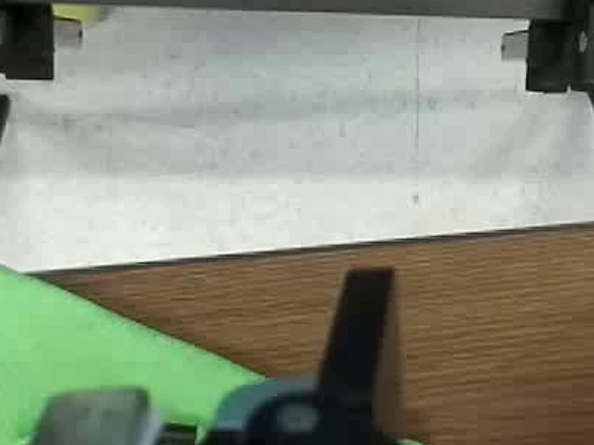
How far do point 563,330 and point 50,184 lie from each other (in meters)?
0.793

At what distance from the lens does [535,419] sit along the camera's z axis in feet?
1.786

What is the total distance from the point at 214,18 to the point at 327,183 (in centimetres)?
21.3

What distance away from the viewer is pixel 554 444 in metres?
0.546

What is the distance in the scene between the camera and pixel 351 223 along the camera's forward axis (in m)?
1.218

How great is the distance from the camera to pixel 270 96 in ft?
3.920

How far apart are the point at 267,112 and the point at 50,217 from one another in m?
0.253

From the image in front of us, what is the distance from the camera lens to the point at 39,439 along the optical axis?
0.375ft

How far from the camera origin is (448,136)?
119.7cm

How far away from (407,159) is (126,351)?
0.713 metres

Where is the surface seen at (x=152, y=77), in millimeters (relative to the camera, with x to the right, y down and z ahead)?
(-147, -155, 1198)

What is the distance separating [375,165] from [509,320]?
2.228 ft

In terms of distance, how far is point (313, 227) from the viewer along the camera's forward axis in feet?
4.002

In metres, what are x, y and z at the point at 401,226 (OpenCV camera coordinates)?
(0.118, 0.004, 1.218)

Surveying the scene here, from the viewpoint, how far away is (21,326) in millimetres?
537

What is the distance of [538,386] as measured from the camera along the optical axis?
21.30 inches

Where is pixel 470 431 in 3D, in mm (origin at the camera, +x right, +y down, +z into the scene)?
(88, 106, 546)
